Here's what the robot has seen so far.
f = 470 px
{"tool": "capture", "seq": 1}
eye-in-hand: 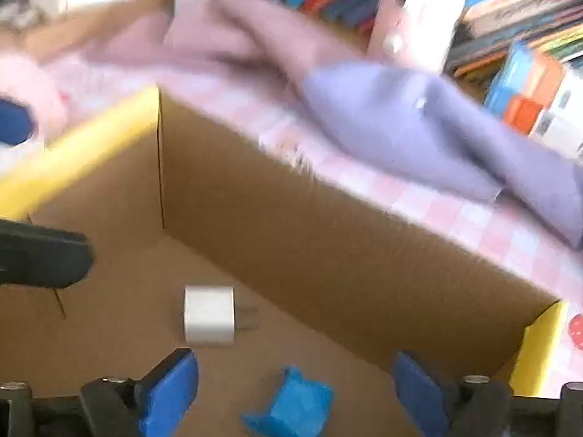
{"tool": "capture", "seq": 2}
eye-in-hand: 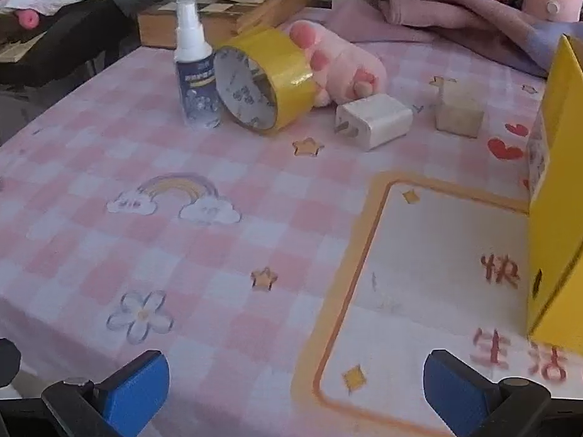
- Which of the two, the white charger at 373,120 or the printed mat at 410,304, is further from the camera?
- The white charger.
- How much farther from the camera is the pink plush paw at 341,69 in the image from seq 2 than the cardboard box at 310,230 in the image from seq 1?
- 14.6 cm.
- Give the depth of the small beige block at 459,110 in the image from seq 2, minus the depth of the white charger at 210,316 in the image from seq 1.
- 12.5 cm.
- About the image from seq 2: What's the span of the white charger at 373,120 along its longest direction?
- 6.5 cm.
